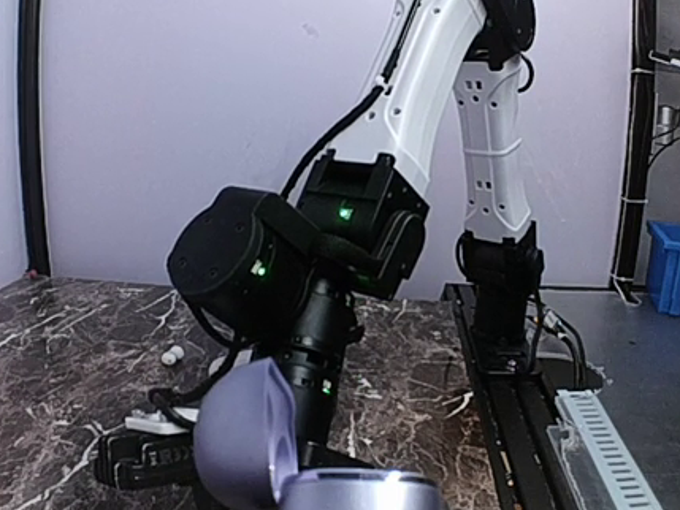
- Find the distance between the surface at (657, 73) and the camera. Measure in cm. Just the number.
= 73.0
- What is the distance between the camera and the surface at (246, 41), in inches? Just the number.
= 31.0
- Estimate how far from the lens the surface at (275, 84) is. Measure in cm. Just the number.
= 80.1
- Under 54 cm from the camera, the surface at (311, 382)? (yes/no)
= yes
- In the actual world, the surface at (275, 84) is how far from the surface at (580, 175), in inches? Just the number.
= 19.5
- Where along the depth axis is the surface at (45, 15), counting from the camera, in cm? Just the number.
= 80.5
